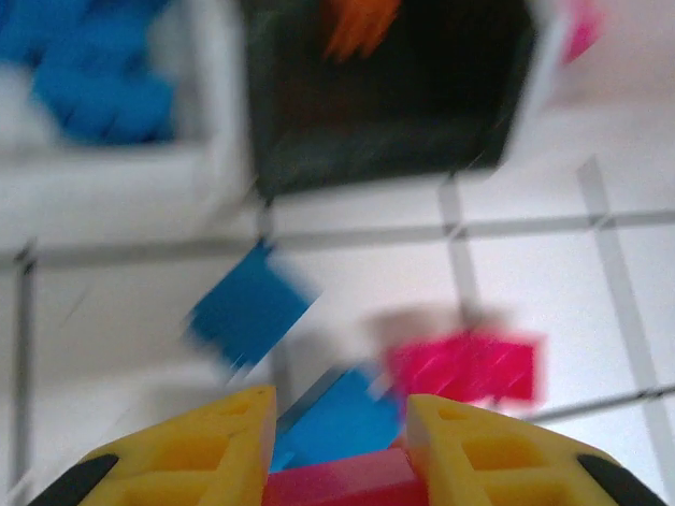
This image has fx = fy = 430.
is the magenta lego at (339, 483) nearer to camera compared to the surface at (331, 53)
yes
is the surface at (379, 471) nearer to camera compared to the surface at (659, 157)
yes
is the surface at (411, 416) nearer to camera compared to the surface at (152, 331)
yes
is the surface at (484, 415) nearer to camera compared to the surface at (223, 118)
yes
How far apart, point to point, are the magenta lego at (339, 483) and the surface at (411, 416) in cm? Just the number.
2
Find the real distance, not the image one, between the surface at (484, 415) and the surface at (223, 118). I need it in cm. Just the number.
12
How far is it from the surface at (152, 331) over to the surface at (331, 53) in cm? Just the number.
16
